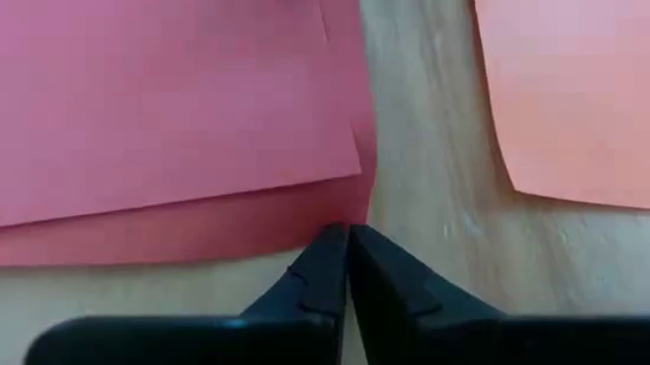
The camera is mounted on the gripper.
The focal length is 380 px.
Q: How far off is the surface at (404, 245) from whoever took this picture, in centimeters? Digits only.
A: 11.1
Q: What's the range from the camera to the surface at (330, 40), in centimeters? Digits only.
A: 13.4
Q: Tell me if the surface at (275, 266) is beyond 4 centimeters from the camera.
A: Yes.
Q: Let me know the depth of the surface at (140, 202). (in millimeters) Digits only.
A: 111
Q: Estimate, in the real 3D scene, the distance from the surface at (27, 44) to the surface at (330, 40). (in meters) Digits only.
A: 0.103
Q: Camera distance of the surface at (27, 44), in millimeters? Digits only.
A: 125
